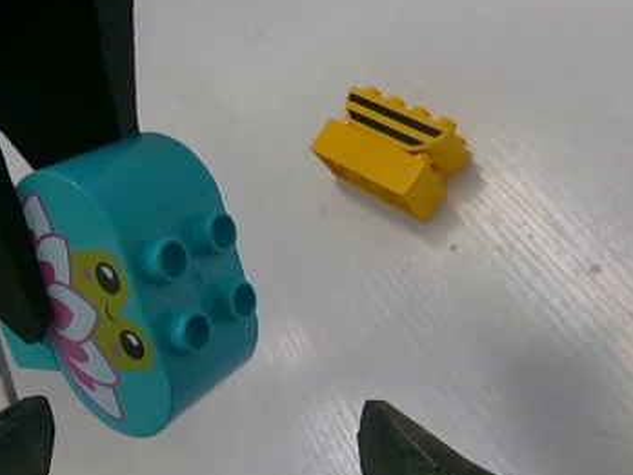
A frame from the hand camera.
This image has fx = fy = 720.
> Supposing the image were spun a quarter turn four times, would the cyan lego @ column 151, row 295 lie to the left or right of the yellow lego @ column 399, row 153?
left
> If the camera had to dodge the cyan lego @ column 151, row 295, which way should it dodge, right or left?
right
